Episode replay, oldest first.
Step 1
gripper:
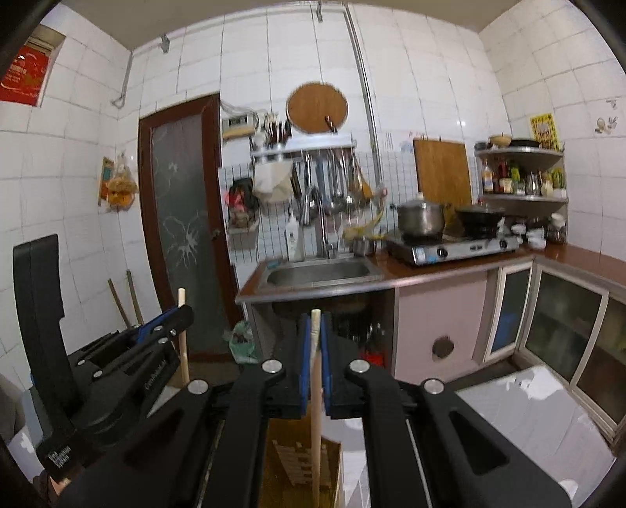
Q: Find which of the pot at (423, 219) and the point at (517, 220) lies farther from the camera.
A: the point at (517, 220)
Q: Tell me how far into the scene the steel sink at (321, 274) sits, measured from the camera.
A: approx. 1.063m
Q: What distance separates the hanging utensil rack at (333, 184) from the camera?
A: approx. 1.303m
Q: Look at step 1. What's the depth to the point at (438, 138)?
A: approx. 1.320m
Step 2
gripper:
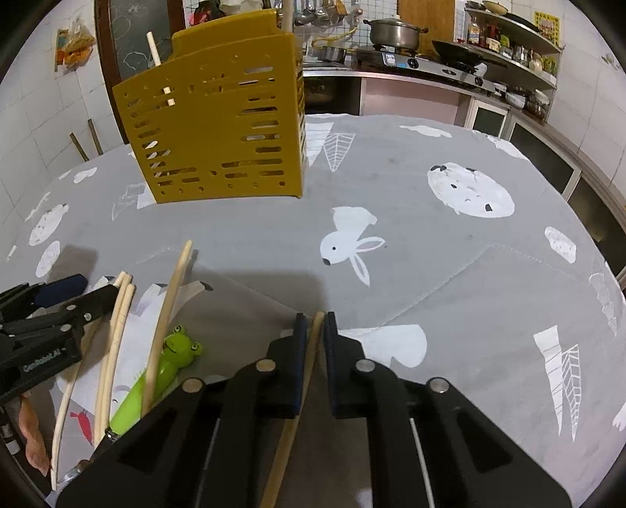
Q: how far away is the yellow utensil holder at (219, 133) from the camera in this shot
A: approx. 0.152m
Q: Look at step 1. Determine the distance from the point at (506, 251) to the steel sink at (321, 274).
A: approx. 0.999m
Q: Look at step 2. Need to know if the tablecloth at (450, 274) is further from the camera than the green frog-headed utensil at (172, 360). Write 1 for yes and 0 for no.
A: 1
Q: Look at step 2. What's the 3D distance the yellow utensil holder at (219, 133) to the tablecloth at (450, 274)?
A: approx. 0.190m
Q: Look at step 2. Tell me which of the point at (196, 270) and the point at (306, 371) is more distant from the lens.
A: the point at (196, 270)
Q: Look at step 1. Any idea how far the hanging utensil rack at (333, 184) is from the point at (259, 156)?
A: approx. 0.438m
